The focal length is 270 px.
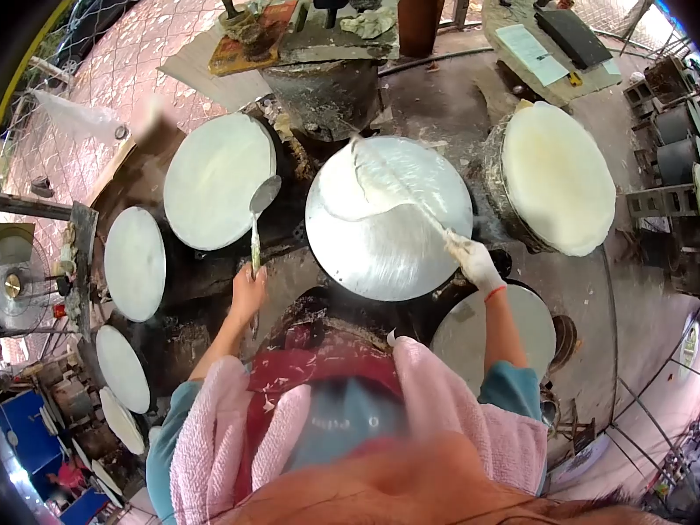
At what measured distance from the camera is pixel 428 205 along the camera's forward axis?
1.934 ft

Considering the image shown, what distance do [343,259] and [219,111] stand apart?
5.380 feet

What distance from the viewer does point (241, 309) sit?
45.6 centimetres

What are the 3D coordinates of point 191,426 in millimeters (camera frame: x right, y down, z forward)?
(-144, 144, 177)

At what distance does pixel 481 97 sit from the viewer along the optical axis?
1.32 meters

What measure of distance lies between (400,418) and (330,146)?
1.22m

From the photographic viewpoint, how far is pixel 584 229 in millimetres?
425

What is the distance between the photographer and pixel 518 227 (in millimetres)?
563

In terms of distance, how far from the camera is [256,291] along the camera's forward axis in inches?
18.89

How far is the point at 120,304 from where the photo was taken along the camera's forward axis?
681mm

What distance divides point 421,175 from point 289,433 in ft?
1.88

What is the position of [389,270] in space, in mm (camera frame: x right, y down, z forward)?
(89, 18, 606)

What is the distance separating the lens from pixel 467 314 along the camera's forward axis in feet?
1.96

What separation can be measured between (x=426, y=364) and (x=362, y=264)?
32.3 cm

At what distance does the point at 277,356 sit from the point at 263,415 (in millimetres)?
129

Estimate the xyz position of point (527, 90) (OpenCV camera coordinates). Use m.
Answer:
(0.944, -0.956, 1.000)

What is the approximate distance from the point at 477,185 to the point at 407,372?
676 millimetres

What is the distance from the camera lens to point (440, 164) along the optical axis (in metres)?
0.59
